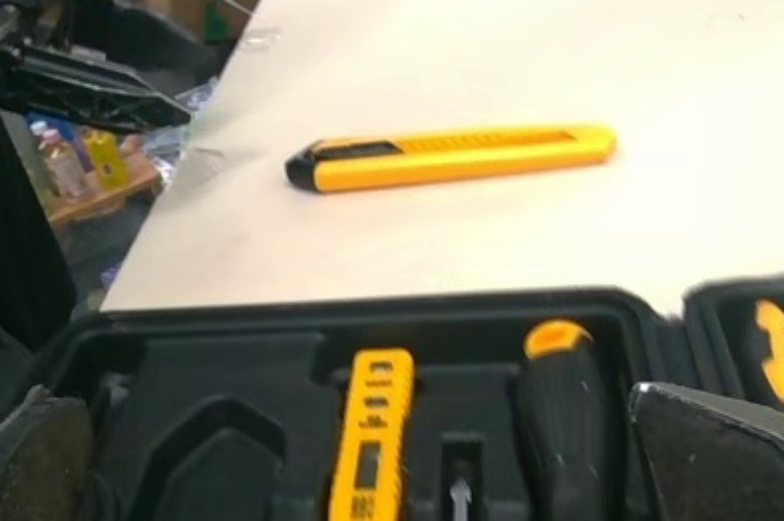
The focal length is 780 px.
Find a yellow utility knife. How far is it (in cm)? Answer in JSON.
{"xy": [343, 166], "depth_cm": 33.4}
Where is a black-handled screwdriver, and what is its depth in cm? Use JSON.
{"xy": [564, 400], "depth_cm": 20.4}
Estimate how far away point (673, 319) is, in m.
0.216
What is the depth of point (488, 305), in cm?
23.2
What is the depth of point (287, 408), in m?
0.227
